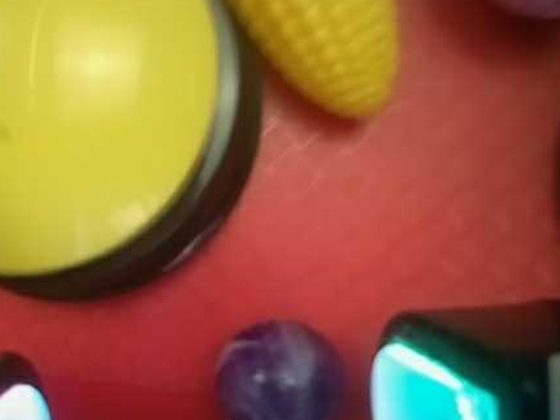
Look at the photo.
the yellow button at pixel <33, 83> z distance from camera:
2.5 inches.
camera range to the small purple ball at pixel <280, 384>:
3.1 inches.
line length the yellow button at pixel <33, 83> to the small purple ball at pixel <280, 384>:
2.6 inches.
